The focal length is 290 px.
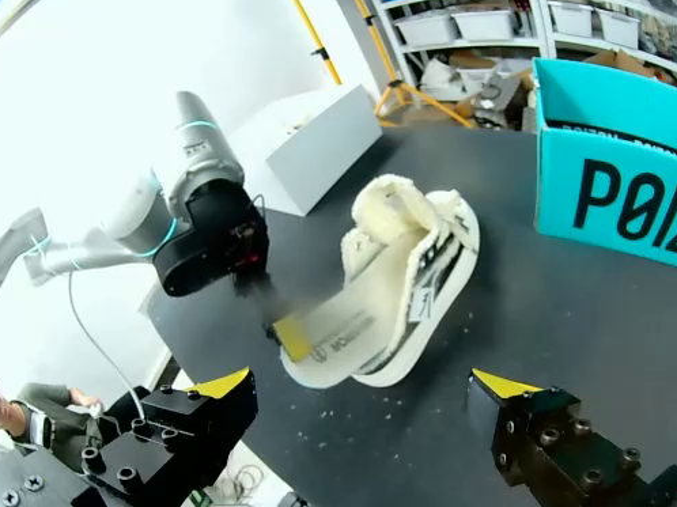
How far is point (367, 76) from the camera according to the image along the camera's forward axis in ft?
6.777

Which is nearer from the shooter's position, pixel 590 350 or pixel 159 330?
pixel 590 350

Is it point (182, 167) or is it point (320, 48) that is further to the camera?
point (320, 48)

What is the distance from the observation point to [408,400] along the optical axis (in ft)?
0.849

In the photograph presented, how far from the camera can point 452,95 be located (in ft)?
6.757

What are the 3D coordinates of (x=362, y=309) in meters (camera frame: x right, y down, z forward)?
(0.022, 0.052, 0.266)

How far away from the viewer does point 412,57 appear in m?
2.103

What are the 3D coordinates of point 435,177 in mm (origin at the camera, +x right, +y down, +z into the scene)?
(163, -132, 459)

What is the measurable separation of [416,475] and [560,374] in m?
0.173

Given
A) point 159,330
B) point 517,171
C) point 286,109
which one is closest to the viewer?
point 517,171

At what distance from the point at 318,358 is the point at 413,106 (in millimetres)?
2568

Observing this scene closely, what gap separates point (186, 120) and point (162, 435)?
13.42 inches

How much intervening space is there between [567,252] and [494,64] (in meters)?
2.243

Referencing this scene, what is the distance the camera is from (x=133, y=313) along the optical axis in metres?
1.327

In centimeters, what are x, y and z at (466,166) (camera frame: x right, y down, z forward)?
(21.6, -15.3, 44.3)

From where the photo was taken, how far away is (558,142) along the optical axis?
202 millimetres

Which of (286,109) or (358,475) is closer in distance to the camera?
(358,475)

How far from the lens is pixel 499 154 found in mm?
429

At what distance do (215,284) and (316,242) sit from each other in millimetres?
237

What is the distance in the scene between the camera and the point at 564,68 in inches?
11.54

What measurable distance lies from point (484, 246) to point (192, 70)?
1761 millimetres

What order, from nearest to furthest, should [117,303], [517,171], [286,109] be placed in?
[517,171] < [286,109] < [117,303]

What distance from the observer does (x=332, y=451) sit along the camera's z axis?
0.254 meters
